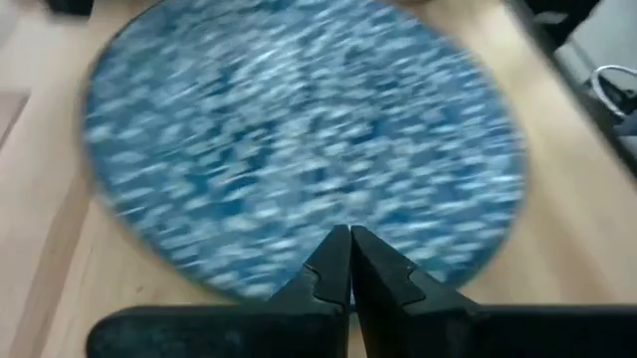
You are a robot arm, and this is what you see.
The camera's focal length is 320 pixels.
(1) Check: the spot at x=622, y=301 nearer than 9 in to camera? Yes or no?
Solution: Yes
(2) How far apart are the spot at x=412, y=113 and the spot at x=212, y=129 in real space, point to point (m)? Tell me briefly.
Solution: Measured in 3D, the distance from the spot at x=412, y=113 to the spot at x=212, y=129 is 0.104 m.
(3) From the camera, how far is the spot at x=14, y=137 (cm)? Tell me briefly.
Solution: Seen from the camera, the spot at x=14, y=137 lies at a depth of 15.1 cm.
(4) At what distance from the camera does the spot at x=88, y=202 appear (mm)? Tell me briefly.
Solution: The depth of the spot at x=88, y=202 is 140 mm.
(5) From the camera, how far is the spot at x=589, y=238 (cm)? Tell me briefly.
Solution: The distance between the lens and the spot at x=589, y=238 is 17.7 cm.
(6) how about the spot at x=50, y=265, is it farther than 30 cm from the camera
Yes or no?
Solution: No
